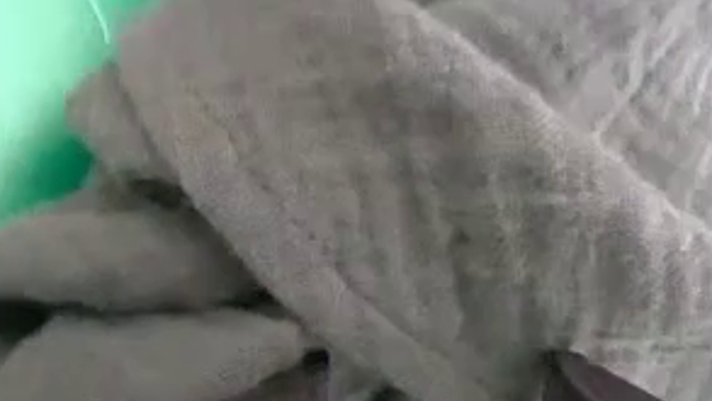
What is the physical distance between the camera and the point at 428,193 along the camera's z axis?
0.340 feet

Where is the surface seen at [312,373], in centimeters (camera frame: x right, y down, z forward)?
(-0.5, 2.1, 9.4)

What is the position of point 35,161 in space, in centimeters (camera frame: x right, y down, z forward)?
(-5.4, -0.7, 13.3)

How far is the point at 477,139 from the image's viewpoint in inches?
4.02

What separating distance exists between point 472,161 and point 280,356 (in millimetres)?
36

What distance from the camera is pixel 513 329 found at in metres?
0.108

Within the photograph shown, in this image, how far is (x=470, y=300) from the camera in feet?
0.350

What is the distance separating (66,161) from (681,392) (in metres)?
0.108

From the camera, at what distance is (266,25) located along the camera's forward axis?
102mm

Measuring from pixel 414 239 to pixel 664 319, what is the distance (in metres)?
0.039

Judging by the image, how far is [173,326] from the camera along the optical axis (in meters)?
0.101

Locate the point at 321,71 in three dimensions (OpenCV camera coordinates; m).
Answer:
(-0.004, -0.016, 0.102)

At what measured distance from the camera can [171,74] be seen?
0.338 feet

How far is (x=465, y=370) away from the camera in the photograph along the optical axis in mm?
108

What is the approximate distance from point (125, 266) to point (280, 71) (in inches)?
1.26

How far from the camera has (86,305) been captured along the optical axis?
4.06 inches

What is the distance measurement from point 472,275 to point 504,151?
0.056ft

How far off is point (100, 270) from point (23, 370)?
1.5 cm
